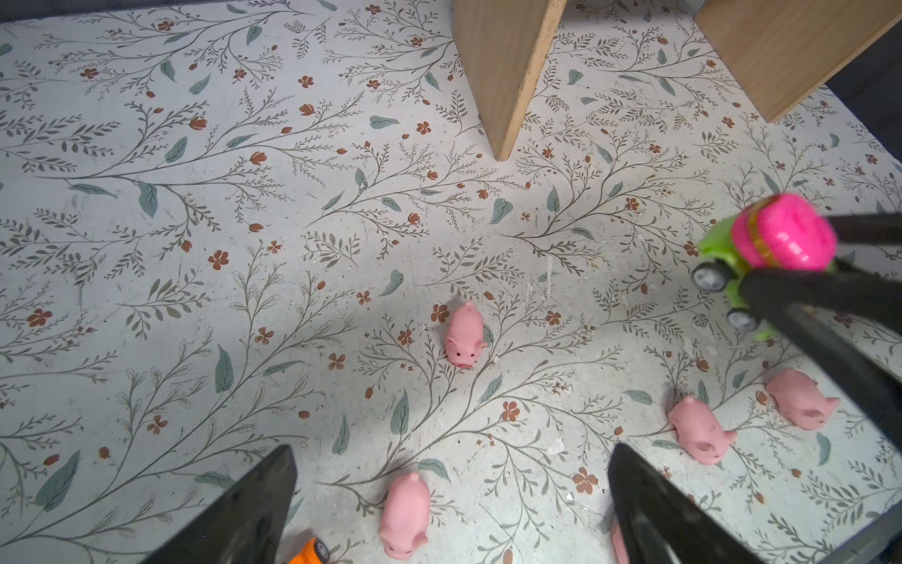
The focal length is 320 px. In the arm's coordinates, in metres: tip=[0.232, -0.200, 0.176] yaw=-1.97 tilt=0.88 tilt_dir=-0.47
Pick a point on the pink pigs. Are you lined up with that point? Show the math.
Pink pigs: at (464, 334)
Going straight down, the gripper lands at: (427, 443)
Gap right in the image ≈ 0.025 m
Gap up in the image ≈ 0.074 m
Image right, in the arm's axes = (cos(yaw), sin(yaw)) = (cos(-1.97), sin(-1.97)) = (-0.389, -0.921)
Image up, in the arm's axes = (-sin(yaw), cos(yaw)) = (0.921, -0.389)
Move = gap right × image right + gap up × image up = 0.025 × (-0.389, -0.921) + 0.074 × (0.921, -0.389) = (0.058, -0.052) m
New position = tip + move = (0.232, -0.200) + (0.058, -0.052) = (0.290, -0.252) m
Distance to move = √(0.058² + (-0.052)²) = 0.078 m
Lined up (within 0.02 m)? 0.078 ≥ 0.02, so no
